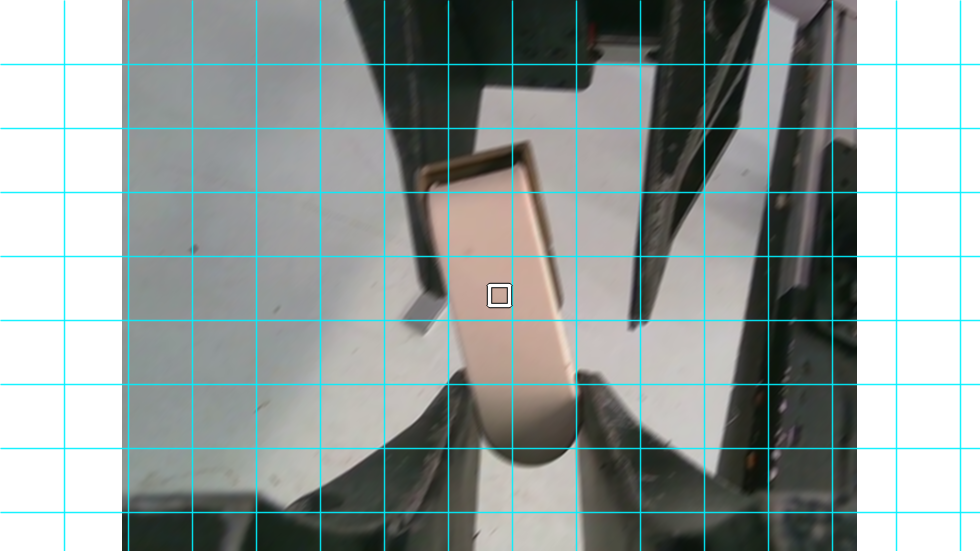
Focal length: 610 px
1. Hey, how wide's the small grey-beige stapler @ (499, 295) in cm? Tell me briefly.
About 2.2 cm across.
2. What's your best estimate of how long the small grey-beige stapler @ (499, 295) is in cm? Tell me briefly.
It's about 7.1 cm long.
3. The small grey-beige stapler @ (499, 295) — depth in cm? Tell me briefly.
Around 12.5 cm.
